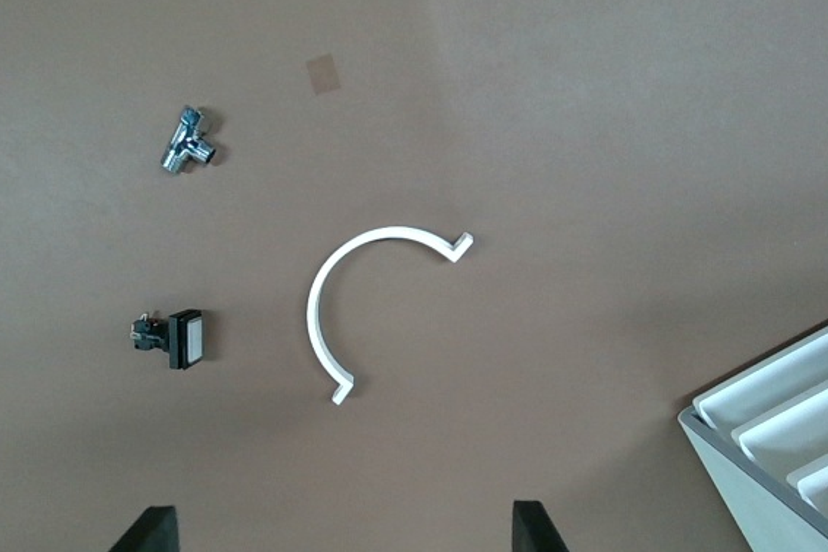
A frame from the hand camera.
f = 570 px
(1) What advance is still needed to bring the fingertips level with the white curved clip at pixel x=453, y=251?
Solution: 34.6 cm
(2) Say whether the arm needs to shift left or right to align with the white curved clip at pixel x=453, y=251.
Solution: Right
